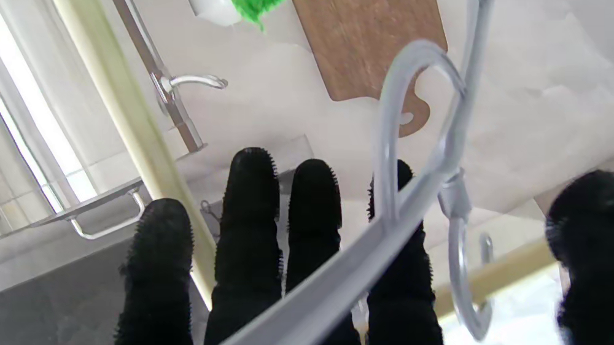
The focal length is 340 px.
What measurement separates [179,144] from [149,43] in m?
0.11

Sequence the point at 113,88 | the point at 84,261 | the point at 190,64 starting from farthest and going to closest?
1. the point at 84,261
2. the point at 190,64
3. the point at 113,88

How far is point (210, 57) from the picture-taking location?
0.37 m

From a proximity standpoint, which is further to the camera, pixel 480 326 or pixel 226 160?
pixel 226 160

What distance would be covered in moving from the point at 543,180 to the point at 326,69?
34.2 cm

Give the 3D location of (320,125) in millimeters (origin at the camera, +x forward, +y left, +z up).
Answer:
(406, -17, 57)

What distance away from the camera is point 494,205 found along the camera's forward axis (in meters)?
0.45

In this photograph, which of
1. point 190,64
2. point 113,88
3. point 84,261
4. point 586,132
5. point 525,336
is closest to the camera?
point 113,88

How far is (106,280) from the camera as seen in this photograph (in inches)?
16.38

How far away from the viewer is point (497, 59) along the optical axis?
41.6cm

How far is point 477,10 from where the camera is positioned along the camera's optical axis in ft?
1.30

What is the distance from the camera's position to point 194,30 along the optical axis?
368 mm

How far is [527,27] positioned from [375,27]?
0.667 ft

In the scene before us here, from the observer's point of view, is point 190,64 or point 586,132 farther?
point 586,132

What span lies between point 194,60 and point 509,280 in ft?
1.17

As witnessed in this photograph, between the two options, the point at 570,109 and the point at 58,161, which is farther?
the point at 570,109

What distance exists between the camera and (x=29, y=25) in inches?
14.16

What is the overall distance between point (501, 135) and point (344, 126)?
0.706 feet

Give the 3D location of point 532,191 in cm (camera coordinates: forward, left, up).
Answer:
(45.6, -31.7, -2.6)

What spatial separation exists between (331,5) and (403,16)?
8.6cm

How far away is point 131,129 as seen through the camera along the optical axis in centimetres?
14.0

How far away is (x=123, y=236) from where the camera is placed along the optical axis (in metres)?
0.41

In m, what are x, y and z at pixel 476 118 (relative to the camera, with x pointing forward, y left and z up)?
(0.428, -0.222, 0.071)
